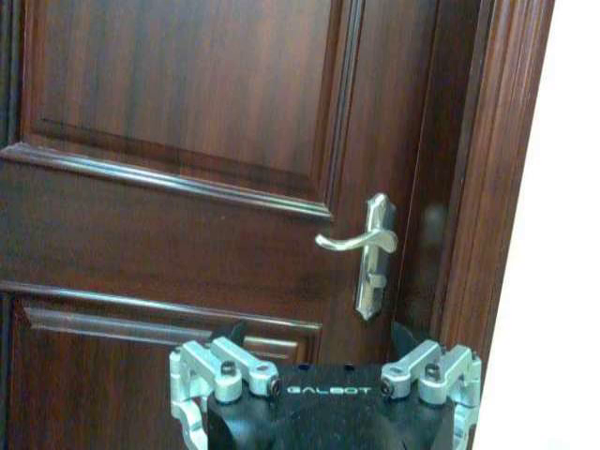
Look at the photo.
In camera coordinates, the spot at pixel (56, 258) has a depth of 39.8 centimetres.
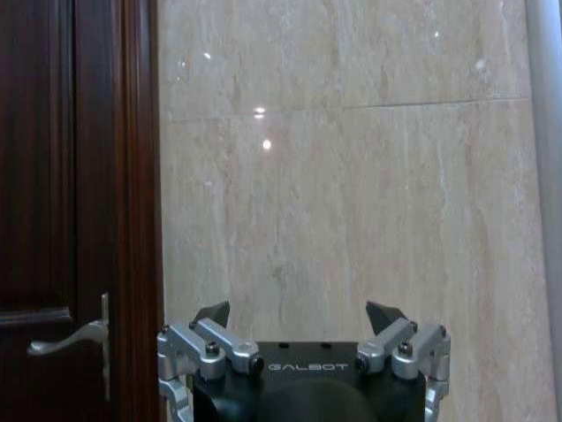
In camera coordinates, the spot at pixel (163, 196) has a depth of 37.5 centimetres.
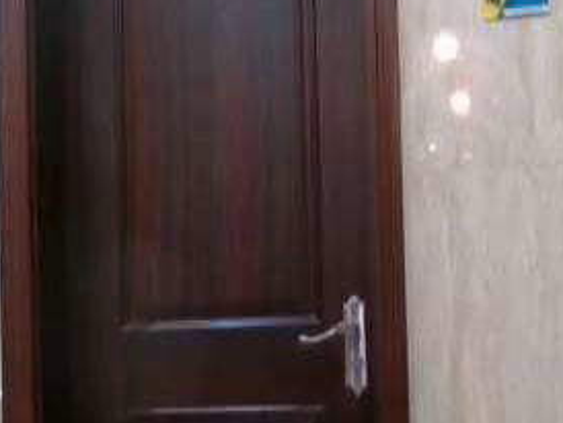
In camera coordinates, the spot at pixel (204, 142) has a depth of 144.3 centimetres.
